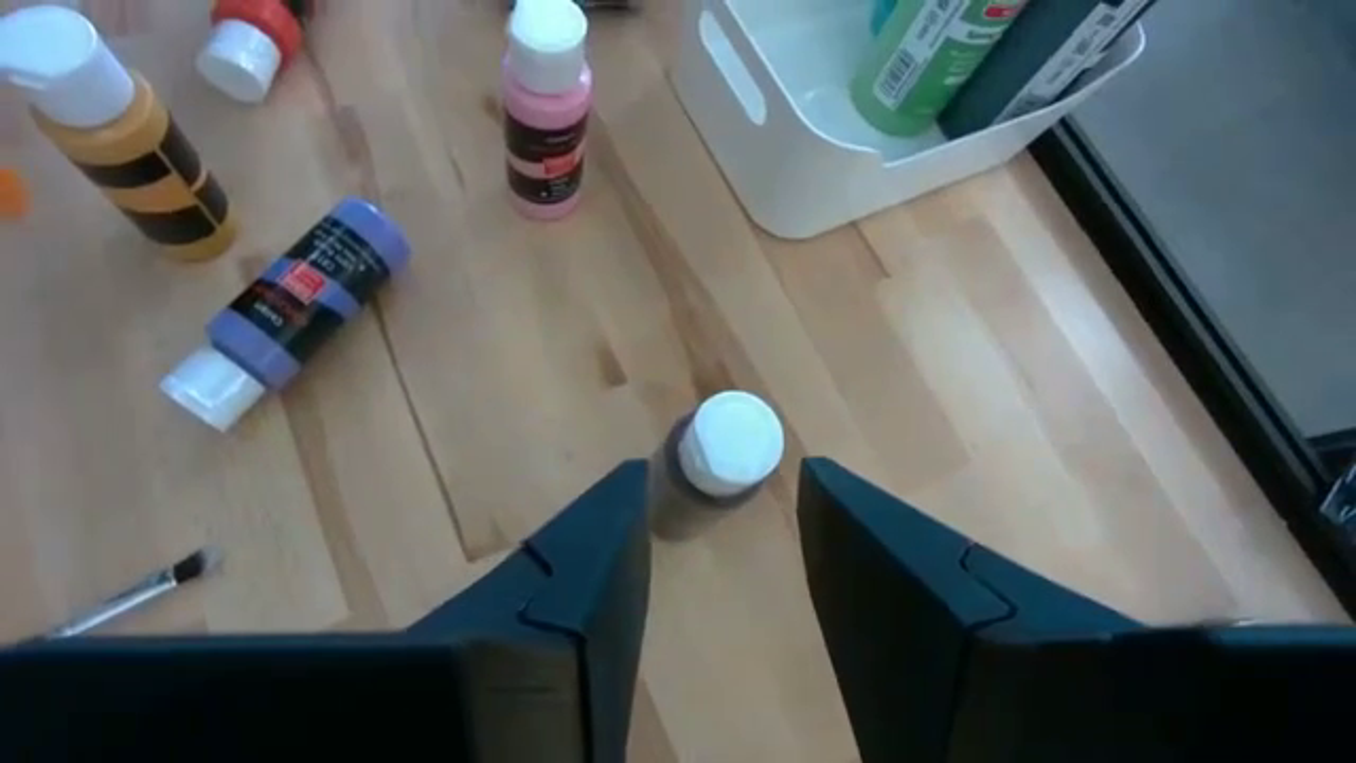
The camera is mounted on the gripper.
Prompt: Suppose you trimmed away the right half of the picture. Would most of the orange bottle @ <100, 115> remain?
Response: yes

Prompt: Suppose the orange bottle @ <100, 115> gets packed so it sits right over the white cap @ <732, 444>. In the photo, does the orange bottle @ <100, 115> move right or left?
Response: right

